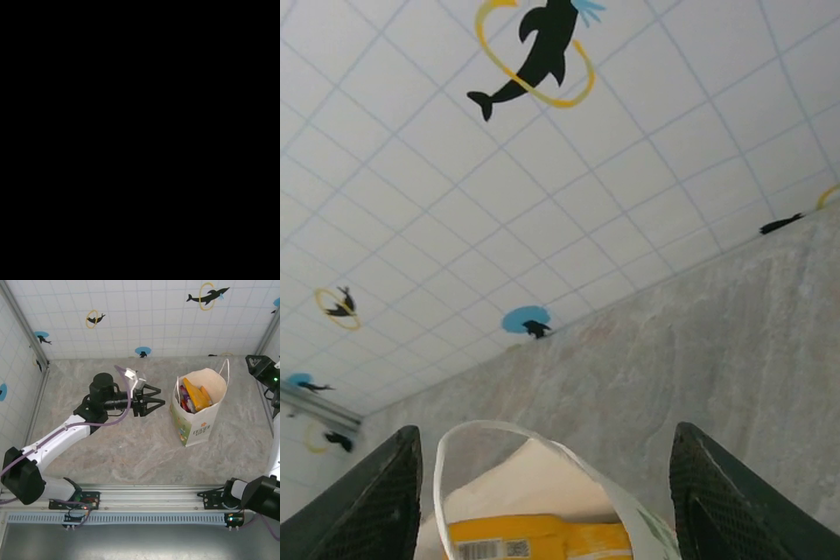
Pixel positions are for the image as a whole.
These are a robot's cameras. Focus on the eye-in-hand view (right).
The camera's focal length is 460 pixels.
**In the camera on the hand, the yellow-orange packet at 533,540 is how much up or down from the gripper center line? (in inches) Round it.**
8 inches down

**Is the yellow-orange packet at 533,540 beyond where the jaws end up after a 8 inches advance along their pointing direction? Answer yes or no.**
no

